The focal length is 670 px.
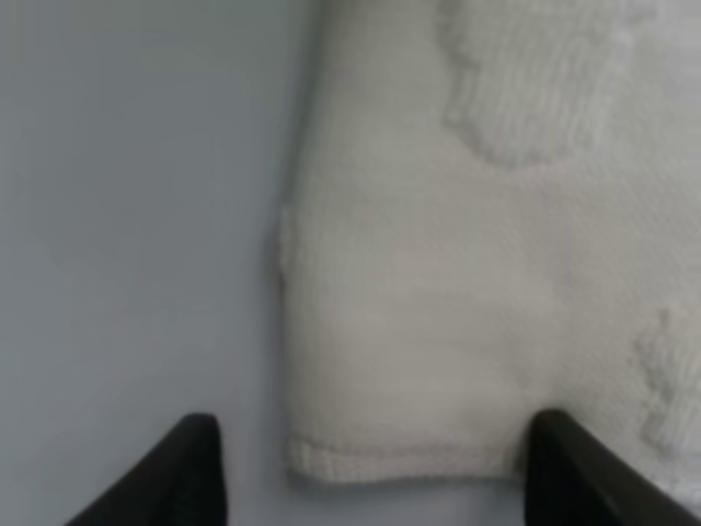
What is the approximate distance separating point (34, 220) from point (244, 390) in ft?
0.141

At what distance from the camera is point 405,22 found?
0.299ft

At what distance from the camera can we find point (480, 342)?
0.104m

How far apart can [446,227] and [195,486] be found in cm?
5.4

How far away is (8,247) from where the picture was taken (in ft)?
0.349

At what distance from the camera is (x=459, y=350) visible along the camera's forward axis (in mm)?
104

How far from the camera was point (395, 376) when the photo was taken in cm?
10.5

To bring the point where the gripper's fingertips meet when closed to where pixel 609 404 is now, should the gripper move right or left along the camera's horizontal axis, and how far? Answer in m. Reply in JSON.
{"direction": "right", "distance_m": 0.039}

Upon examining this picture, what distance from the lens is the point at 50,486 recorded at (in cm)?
12.1

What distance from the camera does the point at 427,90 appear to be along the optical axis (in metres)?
0.094

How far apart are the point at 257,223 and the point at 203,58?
25 mm

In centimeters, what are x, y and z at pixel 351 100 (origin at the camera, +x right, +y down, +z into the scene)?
(0.0, -2.3, 9.5)

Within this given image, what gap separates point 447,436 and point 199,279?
0.047 m

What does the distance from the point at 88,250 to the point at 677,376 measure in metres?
0.095

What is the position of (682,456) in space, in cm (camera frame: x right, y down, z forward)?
(5.4, 3.1, 11.1)

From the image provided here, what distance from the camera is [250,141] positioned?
0.326 ft

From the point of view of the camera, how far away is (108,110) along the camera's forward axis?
9.9cm

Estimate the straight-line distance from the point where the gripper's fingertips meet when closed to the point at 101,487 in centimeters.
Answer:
4.8

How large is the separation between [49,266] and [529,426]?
0.269ft

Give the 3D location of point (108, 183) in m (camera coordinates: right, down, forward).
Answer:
(-0.037, -0.012, 0.103)

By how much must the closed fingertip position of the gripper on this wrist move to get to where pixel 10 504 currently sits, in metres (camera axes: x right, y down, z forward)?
(-0.065, 0.014, 0.003)
